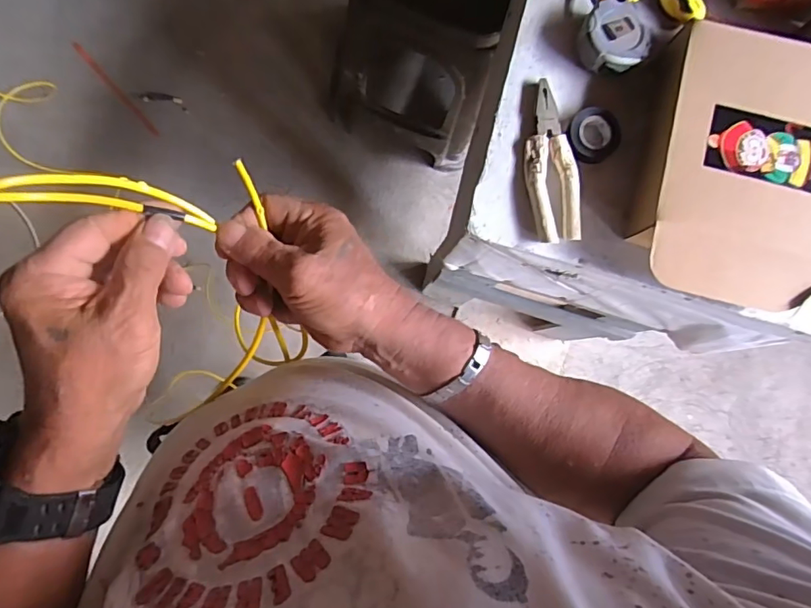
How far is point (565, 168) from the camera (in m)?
0.627
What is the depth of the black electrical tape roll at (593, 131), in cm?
64.7
